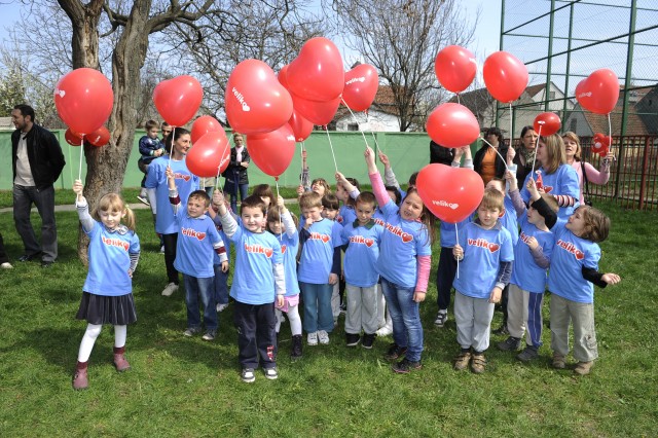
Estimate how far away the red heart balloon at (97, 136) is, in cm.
556.8
